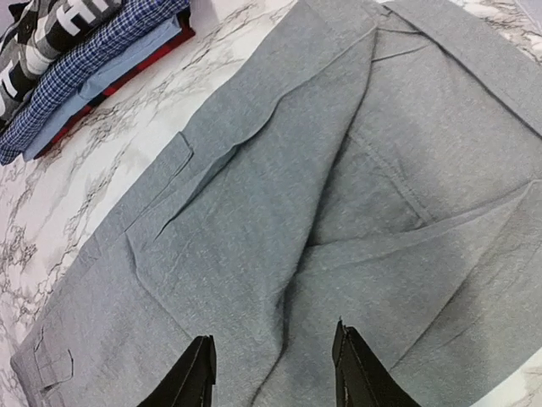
Tell me whether the jaws would still fall short of the grey cloth seen at (352, 181) once pushed 6 inches along their axis. (Y/N)
Answer: N
What's the hand-relative offset to the blue checked shirt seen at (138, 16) (inches)? Answer in a sentence.
Answer: I can touch the blue checked shirt with my fingertips by moving 4.0 inches left, 5.5 inches up and 6.8 inches forward.
In the end effector frame, what up/down move lines me up with the grey cloth seen at (352, 181) (inches)? Answer in a sentence.
Answer: In the wrist camera image, the vertical offset of the grey cloth seen at (352, 181) from the gripper's pointing line is 1.0 inches up.
Is the grey cloth seen at (352, 181) left or right of the gripper, and by how much (inches)? Answer in a sentence.
Answer: Relative to the jaws, the side-to-side position of the grey cloth seen at (352, 181) is 2.0 inches right.
